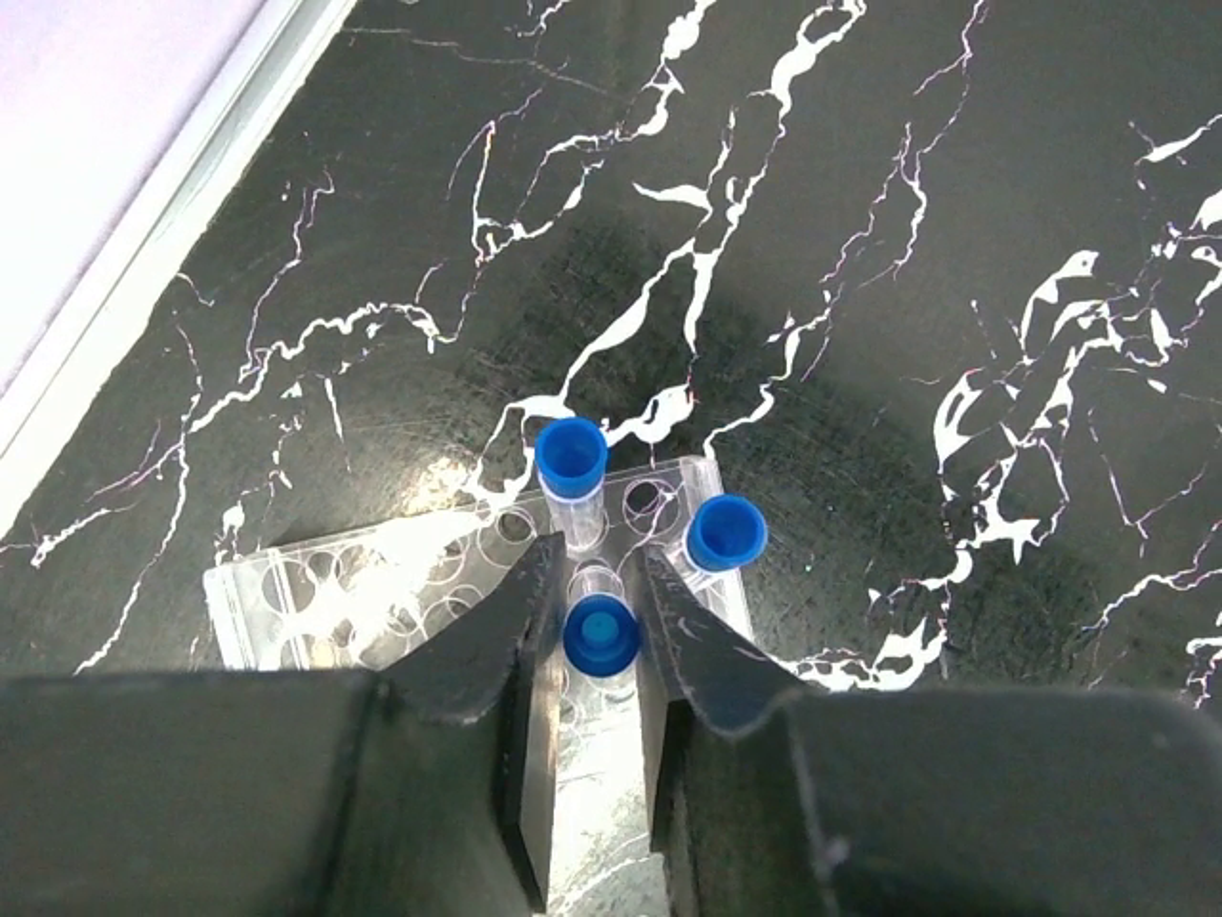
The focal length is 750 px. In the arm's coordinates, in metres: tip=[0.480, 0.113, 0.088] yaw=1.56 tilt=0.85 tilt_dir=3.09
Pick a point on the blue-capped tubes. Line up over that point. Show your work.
Blue-capped tubes: pixel (573, 461)
Where the gripper would land: (604, 562)
Gap right in the picture ≈ -0.006 m
Gap up in the picture ≈ 0.020 m
Picture right, in the arm's axes = (cos(yaw), sin(yaw)) = (cos(1.56), sin(1.56)) = (0.011, 1.000)
Picture up, in the arm's axes = (-sin(yaw), cos(yaw)) = (-1.000, 0.011)
Move = gap right * picture right + gap up * picture up = -0.006 * (0.011, 1.000) + 0.020 * (-1.000, 0.011) = (-0.020, -0.006) m
New position = tip + move = (0.480, 0.113) + (-0.020, -0.006) = (0.460, 0.107) m
Distance to move = sqrt((-0.020)^2 + (-0.006)^2) = 0.021 m
Lined up to begin with (within 0.02 m)? 0.021 >= 0.02, so no
